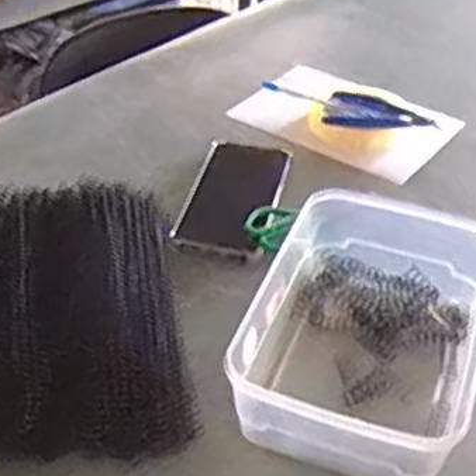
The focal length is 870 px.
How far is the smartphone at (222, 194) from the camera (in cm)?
80.9
